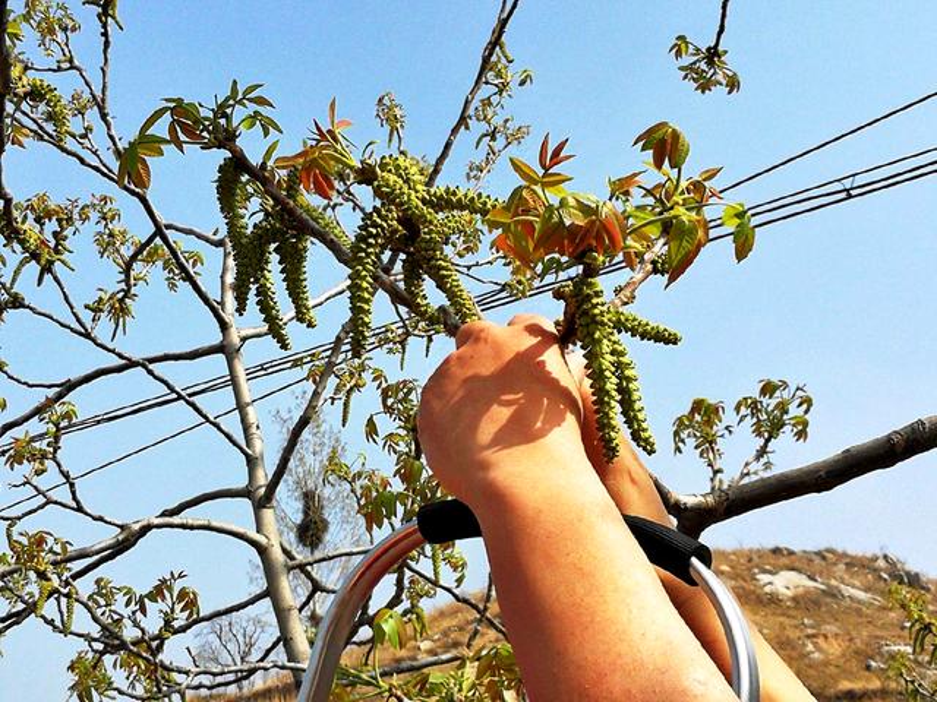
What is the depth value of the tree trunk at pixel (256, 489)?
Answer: approximately 3705 millimeters
